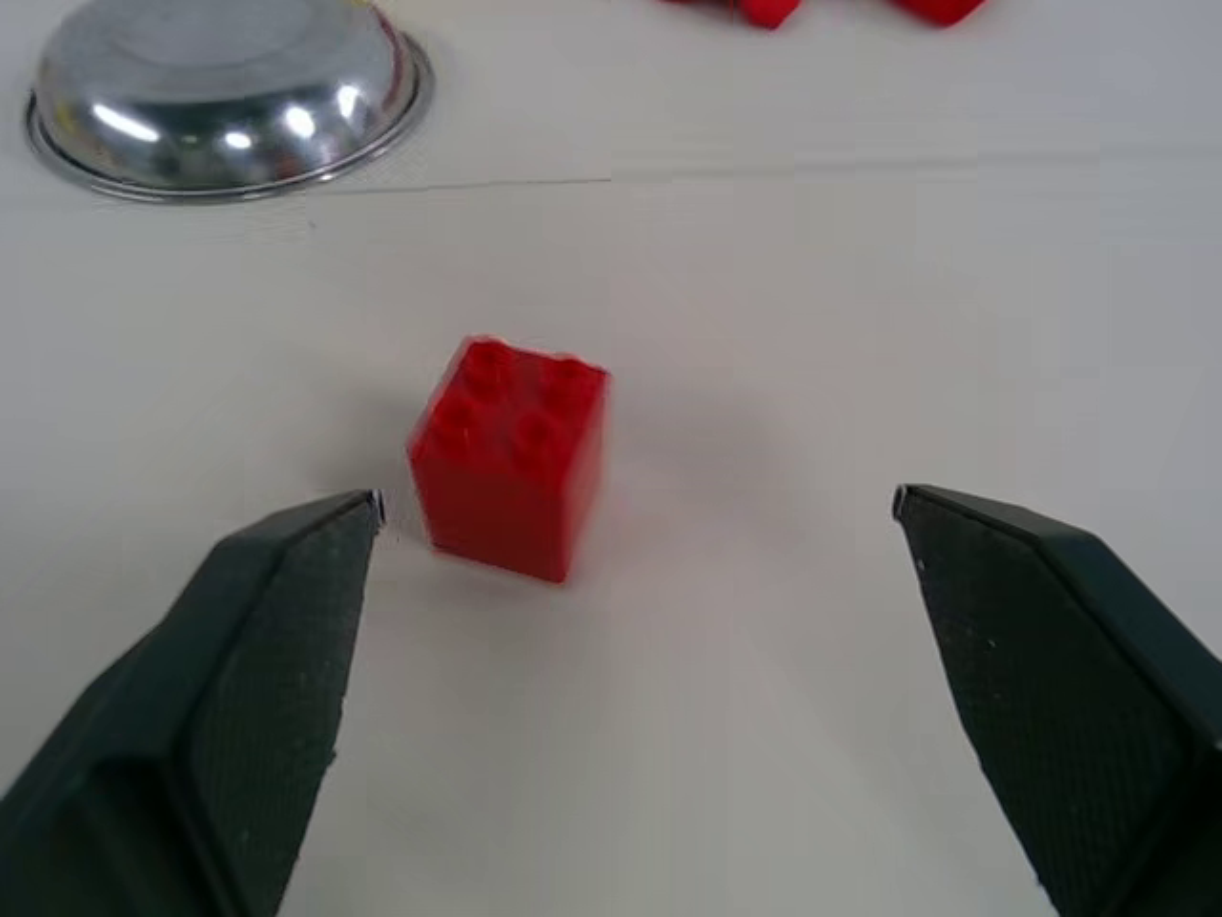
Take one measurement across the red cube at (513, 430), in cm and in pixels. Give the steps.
Actual size ≈ 4.8 cm
Opposite edges: (477, 560), (535, 352)
Size in the image = √((535 − 477)² + (560 − 352)²) = 216 px
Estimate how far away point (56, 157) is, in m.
0.260
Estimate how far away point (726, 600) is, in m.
0.159
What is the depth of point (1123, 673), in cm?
6.2
